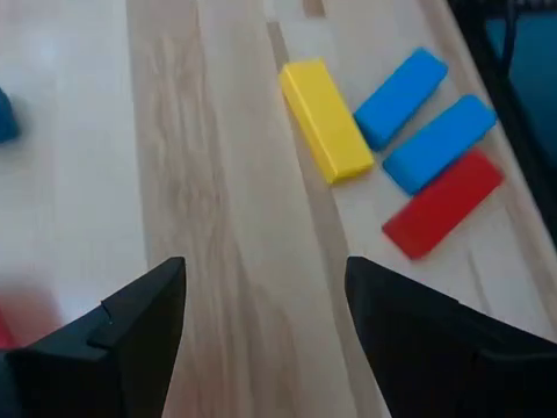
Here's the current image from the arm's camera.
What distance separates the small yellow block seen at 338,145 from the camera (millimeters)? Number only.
204

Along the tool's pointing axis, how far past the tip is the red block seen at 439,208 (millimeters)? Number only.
91

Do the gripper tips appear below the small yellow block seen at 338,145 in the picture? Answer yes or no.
yes

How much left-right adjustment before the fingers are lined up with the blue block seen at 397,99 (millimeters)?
right 89

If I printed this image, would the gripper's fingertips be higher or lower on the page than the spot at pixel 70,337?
higher

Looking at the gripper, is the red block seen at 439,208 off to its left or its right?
right

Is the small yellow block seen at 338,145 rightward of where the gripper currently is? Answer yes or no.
yes

